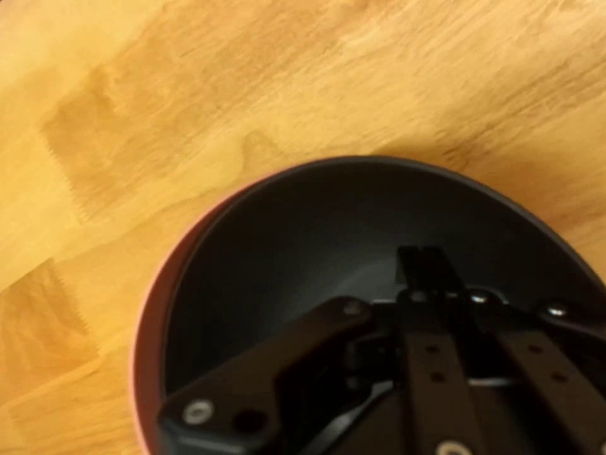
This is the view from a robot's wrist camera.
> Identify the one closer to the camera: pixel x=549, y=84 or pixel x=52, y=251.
pixel x=549, y=84
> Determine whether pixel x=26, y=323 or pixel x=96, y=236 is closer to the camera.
pixel x=96, y=236
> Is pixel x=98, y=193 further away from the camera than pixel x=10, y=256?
no
